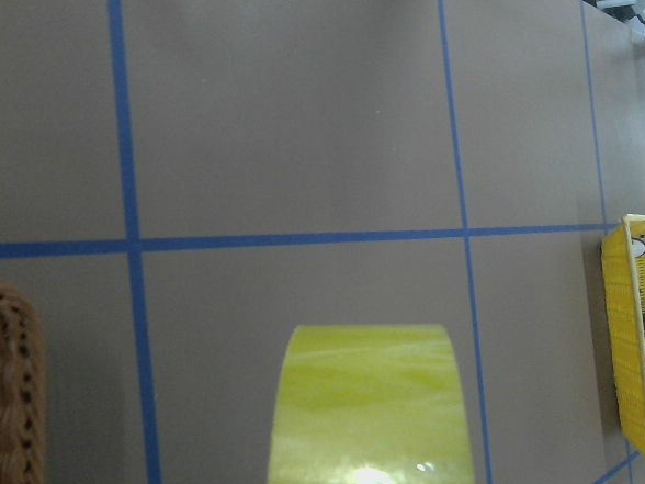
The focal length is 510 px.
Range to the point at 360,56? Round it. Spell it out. fifty-four centimetres
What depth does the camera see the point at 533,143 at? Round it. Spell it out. seventy-four centimetres
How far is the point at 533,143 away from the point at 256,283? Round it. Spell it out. fifty-one centimetres
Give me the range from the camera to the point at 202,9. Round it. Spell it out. forty-three centimetres
